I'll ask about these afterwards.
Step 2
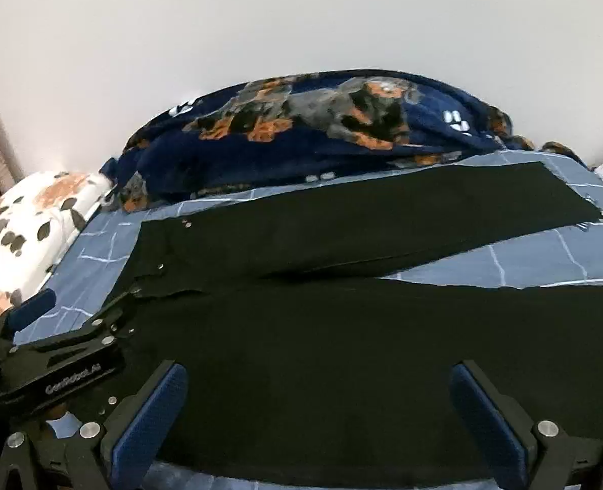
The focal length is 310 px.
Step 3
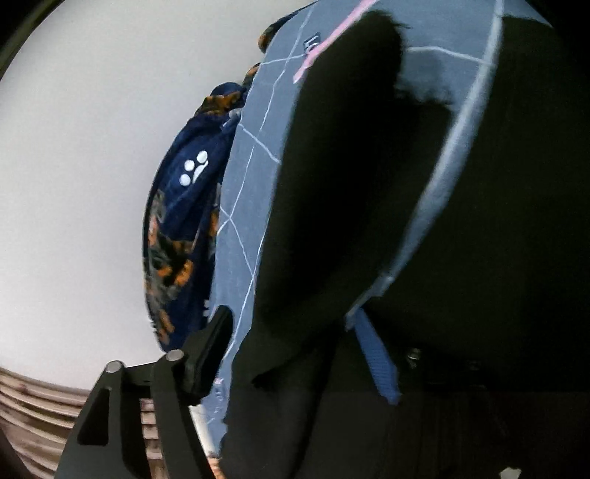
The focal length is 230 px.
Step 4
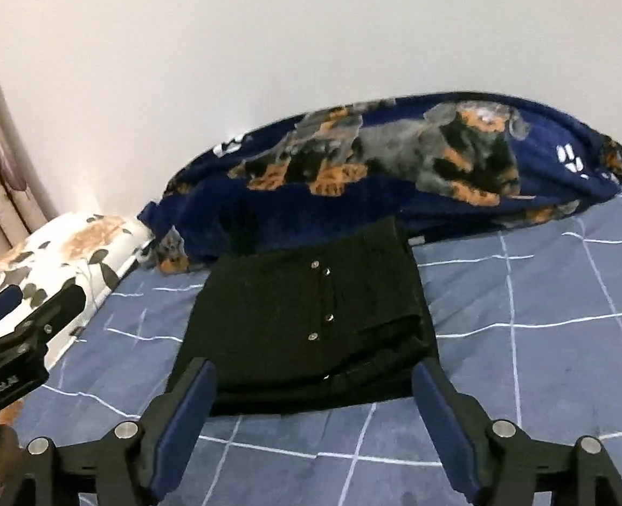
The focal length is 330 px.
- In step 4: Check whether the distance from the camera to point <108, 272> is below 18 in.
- Nope.
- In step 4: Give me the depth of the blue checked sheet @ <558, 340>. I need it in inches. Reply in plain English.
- From the lens, the blue checked sheet @ <558, 340> is about 9.3 in away.
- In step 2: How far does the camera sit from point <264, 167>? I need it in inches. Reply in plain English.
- Seen from the camera, point <264, 167> lies at a depth of 20.9 in.
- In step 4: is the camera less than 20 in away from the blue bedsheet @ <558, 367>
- Yep.
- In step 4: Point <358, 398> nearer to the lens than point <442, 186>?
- Yep.
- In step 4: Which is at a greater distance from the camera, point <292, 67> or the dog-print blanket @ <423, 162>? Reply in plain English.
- Between the dog-print blanket @ <423, 162> and point <292, 67>, the one that lies farther from the camera is point <292, 67>.
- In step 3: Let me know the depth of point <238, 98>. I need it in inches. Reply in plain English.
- The camera's distance to point <238, 98> comes out to 14.7 in.
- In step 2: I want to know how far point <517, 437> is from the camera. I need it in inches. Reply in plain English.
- The distance between the lens and point <517, 437> is 2.1 in.
